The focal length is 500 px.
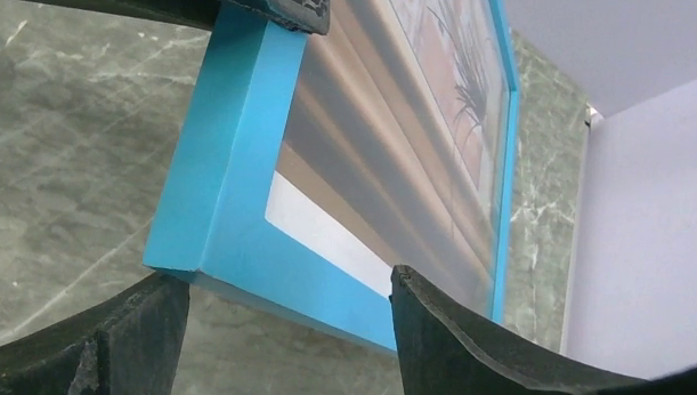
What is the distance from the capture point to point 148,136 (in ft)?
1.22

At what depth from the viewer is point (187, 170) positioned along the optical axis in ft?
0.41

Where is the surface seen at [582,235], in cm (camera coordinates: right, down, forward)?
(30.2, 5.0, 66.6)

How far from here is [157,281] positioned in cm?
11.9

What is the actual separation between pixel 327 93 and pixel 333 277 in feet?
0.22

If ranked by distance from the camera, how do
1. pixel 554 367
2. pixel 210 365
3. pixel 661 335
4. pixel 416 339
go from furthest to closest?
1. pixel 661 335
2. pixel 210 365
3. pixel 416 339
4. pixel 554 367

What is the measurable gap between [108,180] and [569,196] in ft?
1.81

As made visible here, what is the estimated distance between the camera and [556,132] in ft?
2.24

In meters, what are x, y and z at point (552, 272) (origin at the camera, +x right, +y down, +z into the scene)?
(0.237, 0.088, 0.596)

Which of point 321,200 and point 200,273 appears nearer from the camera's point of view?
point 200,273

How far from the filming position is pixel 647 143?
69.3 centimetres

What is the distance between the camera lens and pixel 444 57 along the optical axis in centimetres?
33.0

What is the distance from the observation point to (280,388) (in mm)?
373

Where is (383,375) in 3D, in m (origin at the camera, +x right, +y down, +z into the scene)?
(0.030, 0.154, 0.428)

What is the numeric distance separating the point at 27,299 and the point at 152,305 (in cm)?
24.8

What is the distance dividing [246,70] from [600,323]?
1.984 feet

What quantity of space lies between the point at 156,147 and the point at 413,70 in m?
0.21

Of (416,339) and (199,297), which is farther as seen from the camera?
(199,297)

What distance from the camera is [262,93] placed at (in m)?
0.13

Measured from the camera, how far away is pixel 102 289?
32.2 cm

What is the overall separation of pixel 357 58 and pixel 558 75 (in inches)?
23.67

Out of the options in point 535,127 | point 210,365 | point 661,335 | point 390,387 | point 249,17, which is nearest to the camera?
point 249,17

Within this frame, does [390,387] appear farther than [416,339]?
Yes
